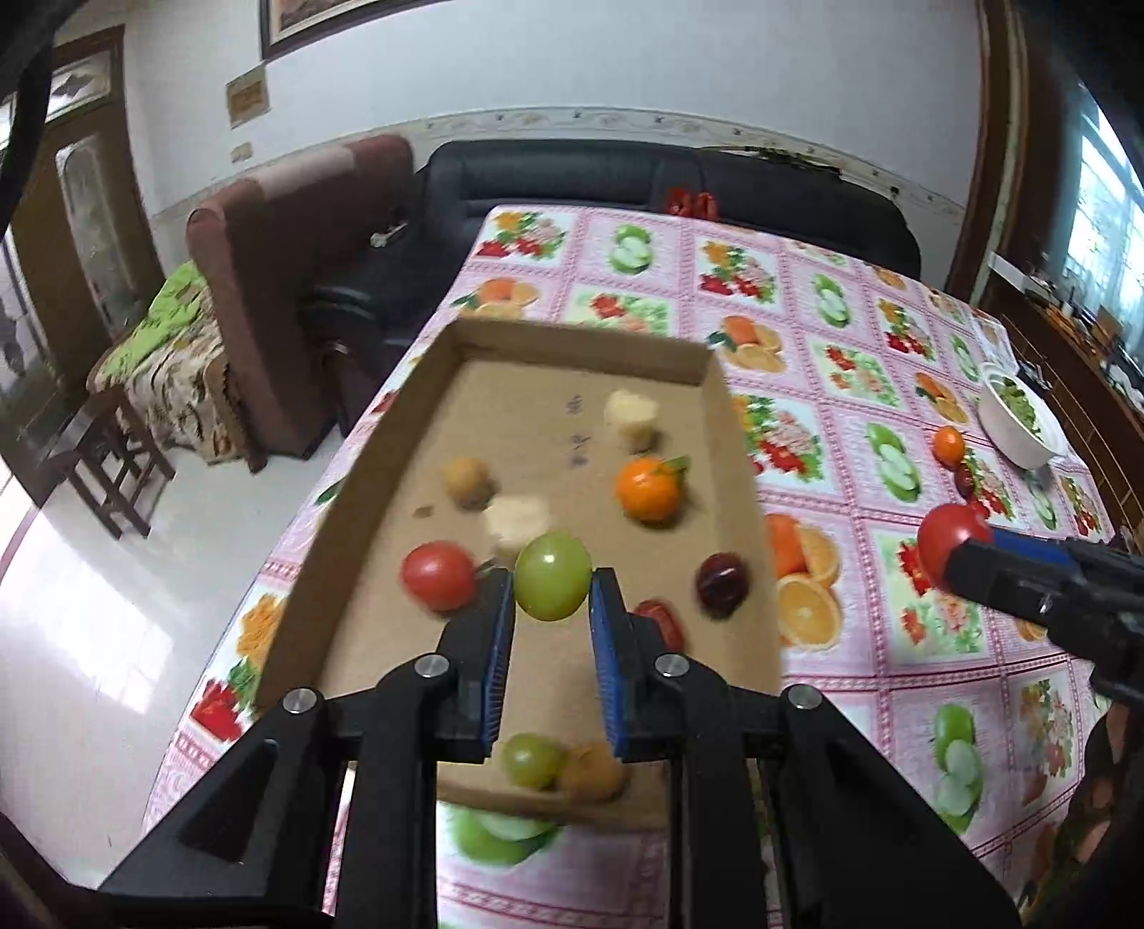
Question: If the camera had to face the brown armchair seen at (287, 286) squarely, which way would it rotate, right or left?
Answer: left

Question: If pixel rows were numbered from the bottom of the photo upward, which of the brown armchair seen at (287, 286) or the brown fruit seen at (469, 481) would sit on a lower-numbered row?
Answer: the brown fruit

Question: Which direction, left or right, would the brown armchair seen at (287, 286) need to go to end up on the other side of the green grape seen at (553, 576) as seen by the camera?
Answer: right

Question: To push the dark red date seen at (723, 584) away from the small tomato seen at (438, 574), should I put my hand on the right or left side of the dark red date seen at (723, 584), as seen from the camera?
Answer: left

